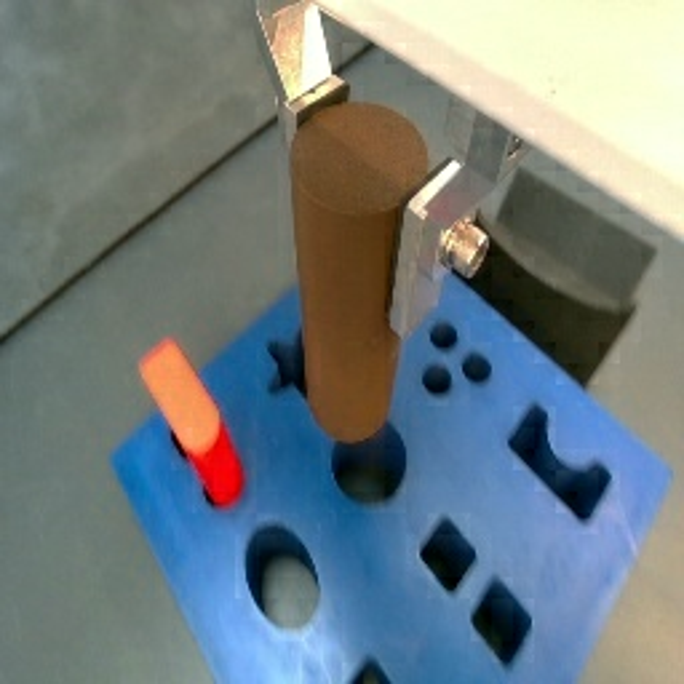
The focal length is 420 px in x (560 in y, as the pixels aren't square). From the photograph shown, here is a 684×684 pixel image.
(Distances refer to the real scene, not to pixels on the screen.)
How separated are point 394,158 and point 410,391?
0.155 meters

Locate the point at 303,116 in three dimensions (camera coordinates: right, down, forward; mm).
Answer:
(-9, -51, 125)

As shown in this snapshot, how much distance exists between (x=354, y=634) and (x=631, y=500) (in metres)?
0.158

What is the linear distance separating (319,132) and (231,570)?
168mm

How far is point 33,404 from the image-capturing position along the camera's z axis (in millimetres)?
319

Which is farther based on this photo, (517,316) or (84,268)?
(84,268)

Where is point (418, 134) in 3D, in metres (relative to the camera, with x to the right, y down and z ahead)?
(0.025, -0.046, 0.122)

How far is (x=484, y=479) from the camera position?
0.231 meters

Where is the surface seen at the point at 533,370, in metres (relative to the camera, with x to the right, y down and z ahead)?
(0.125, 0.012, 0.261)

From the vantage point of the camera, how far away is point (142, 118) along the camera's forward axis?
1.293 feet

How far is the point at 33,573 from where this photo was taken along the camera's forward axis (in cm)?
26.4

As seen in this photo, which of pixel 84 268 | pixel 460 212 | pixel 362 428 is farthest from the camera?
pixel 84 268

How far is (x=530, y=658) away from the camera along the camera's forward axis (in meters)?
0.192

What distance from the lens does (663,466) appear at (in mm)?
230

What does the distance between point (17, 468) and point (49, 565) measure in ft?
0.217

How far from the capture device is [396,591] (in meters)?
0.207

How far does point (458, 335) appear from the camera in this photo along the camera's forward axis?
0.274m

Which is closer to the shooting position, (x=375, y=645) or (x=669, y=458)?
(x=375, y=645)

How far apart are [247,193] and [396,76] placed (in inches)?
9.05

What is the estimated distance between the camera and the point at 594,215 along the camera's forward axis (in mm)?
342

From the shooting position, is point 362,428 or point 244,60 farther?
point 244,60

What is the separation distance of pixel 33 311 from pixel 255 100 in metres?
0.267

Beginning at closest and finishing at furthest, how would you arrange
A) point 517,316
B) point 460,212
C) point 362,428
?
1. point 460,212
2. point 362,428
3. point 517,316
